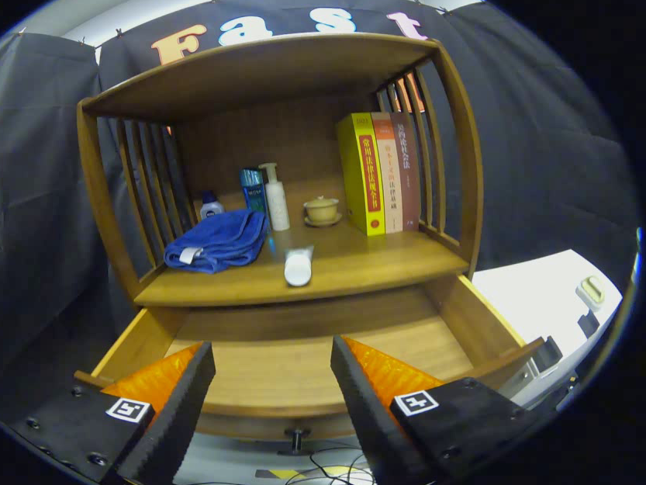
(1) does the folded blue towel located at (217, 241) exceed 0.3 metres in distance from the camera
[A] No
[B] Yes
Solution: [B]
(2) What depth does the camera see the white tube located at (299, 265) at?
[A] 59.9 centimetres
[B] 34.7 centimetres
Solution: [B]
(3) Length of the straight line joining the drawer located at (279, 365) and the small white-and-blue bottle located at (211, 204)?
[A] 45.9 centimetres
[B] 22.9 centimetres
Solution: [A]
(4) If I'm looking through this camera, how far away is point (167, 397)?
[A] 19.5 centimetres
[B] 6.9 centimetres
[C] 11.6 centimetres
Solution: [B]
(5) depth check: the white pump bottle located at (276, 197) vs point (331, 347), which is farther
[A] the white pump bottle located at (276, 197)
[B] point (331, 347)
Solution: [A]
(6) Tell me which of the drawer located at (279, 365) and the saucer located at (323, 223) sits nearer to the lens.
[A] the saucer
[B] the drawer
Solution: [B]
